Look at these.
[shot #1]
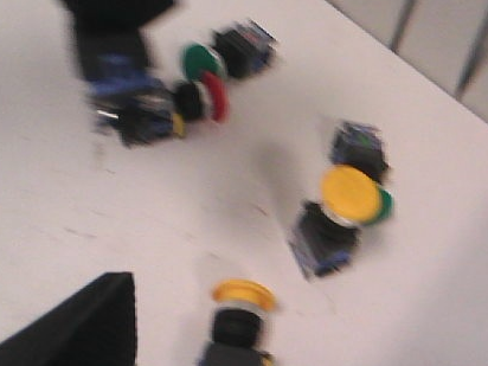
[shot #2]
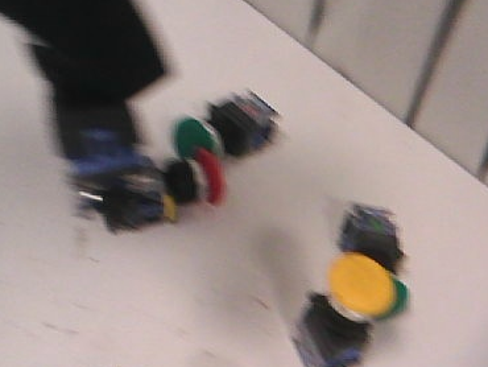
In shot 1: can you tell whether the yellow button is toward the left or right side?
right
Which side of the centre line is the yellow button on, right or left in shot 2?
right
